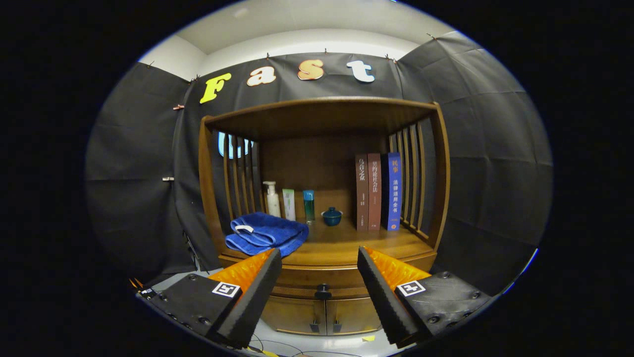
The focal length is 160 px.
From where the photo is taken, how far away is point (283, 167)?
0.66 meters

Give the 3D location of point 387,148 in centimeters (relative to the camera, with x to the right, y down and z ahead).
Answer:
(27.9, -17.2, 62.0)

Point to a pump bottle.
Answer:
(272,198)

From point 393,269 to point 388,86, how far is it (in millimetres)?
1376

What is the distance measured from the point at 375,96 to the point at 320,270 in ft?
4.02

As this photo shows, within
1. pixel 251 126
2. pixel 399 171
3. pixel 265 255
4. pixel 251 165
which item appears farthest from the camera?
pixel 251 165

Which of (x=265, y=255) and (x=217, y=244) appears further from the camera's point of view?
(x=217, y=244)

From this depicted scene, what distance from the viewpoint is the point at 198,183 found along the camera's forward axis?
0.99 meters

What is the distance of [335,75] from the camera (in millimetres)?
954

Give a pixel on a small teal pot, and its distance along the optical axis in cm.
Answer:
[332, 217], 53.5 cm

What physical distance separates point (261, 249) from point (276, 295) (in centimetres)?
14.8

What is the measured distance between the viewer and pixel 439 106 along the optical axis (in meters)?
0.25

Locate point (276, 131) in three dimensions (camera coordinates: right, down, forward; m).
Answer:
(-0.144, -0.200, 0.486)

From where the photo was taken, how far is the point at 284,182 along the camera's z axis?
67.1 centimetres

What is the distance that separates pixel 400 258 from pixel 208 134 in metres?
0.57

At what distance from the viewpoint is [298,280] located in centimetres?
30.5

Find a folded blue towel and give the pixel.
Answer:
[265,233]

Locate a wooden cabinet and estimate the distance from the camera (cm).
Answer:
(322, 198), 66.1 cm

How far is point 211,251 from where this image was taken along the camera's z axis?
108.7cm

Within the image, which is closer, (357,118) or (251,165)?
(357,118)

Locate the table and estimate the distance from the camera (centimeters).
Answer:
(342, 243), 41.6 centimeters

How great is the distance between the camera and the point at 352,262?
313 mm
